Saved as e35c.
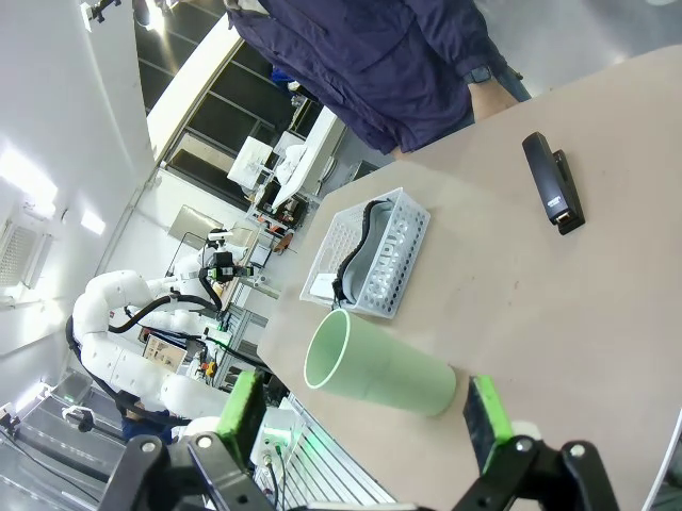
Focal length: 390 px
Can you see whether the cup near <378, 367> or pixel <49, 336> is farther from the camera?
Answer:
Pixel <49, 336>
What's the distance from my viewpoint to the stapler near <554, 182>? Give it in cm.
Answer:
35.5 centimetres
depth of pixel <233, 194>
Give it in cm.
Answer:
595.8 centimetres
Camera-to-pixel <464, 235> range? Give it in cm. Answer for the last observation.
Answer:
53.5 centimetres
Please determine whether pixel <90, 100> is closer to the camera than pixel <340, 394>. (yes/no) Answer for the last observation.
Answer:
No
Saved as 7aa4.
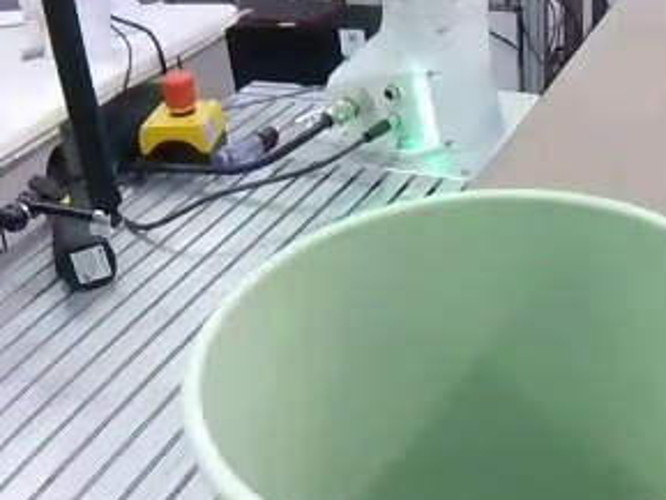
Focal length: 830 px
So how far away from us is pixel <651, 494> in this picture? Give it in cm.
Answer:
13.4 centimetres
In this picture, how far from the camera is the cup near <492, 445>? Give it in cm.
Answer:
15.2 centimetres
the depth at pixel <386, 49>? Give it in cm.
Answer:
83.7 centimetres
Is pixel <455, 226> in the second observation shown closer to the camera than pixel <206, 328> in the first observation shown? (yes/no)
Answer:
Yes
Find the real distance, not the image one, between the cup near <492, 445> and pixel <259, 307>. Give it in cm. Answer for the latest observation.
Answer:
5.7 centimetres
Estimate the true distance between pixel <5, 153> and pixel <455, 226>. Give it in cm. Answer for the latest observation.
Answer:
74.8 centimetres
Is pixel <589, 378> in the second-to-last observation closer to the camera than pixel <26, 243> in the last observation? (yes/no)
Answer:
Yes
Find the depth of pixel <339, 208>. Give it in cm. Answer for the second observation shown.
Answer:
78.9 centimetres
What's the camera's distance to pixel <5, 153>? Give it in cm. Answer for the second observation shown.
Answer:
79.2 centimetres
